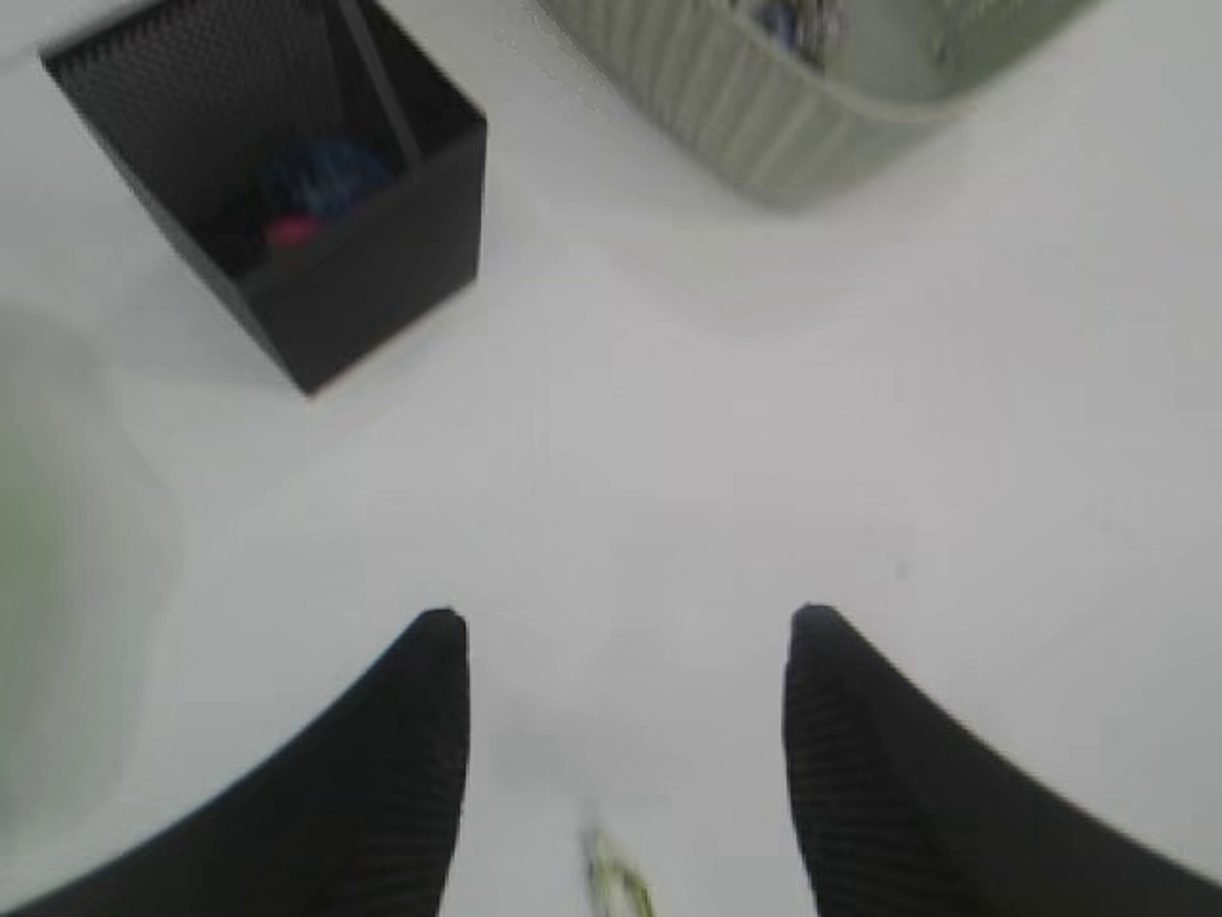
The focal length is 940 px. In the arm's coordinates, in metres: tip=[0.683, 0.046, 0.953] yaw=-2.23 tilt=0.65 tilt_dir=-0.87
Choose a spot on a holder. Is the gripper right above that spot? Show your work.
Holder: pixel (289, 182)
Where the gripper would land: (529, 678)
Error right in the picture ~ -0.078 m
Error up in the picture ~ 0.142 m
Picture right, in the arm's axes = (cos(yaw), sin(yaw)) = (cos(-2.23), sin(-2.23)) = (-0.612, -0.790)
Picture up, in the arm's axes = (-sin(yaw), cos(yaw)) = (0.790, -0.612)
Move = error right * picture right + error up * picture up = -0.078 * (-0.612, -0.790) + 0.142 * (0.790, -0.612) = (0.160, -0.025) m
New position = tip + move = (0.683, 0.046) + (0.160, -0.025) = (0.843, 0.021) m
Distance to move = sqrt(0.160**2 + (-0.025)**2) = 0.162 m
Lined up (within 0.02 m)? 0.162 >= 0.02, so no
